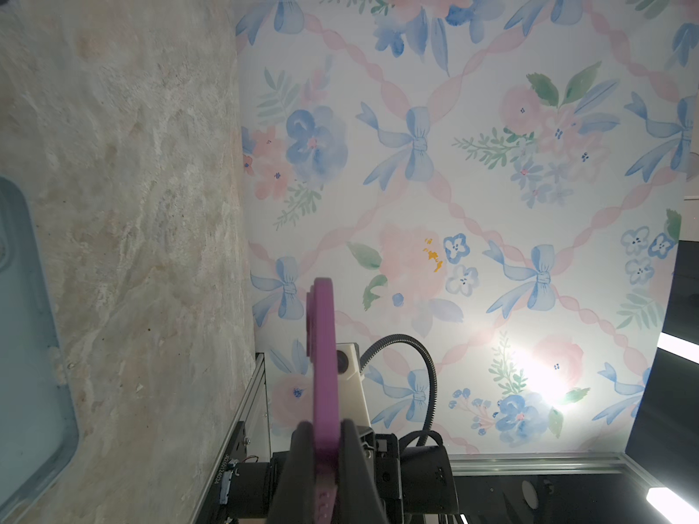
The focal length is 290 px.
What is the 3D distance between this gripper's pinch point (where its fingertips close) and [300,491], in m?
0.029

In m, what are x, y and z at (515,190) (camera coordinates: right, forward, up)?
(0.356, 0.680, 0.145)

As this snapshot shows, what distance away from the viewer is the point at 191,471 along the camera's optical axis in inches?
12.21

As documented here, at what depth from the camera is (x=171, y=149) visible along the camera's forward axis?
11.40 inches

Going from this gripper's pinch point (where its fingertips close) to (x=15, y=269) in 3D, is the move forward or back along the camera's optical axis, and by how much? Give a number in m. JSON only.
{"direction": "forward", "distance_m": 0.040}

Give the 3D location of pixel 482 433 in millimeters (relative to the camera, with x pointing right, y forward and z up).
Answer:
(338, 785, -417)

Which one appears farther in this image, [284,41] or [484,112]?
[484,112]

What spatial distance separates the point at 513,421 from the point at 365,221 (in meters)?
0.614

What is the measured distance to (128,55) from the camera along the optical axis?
22.5cm

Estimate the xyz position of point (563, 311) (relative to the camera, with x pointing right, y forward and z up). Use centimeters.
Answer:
(49.4, 73.3, -11.1)

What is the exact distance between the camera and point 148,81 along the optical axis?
251 mm

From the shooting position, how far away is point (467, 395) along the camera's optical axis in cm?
75.7

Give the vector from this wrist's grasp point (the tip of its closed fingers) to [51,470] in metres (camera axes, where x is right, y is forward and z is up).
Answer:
(-0.159, 0.055, -0.058)

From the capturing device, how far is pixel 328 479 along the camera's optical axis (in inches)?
3.19

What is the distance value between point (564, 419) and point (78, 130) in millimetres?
1051

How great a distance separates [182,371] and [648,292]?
3.200 ft

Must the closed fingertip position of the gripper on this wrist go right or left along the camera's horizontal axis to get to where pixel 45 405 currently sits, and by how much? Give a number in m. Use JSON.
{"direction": "left", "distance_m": 0.159}

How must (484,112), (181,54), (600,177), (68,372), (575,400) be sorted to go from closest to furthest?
(68,372), (181,54), (484,112), (600,177), (575,400)

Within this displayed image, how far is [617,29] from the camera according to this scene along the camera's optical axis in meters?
0.651

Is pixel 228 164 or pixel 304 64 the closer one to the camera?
pixel 228 164

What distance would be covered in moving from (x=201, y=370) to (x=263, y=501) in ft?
0.616

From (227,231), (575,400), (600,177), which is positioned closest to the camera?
(227,231)

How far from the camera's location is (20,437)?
0.431 feet

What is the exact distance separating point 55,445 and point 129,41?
27.9 centimetres

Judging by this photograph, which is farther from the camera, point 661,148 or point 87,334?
point 661,148

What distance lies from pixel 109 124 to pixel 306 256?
480 mm

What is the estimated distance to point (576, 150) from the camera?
680 mm
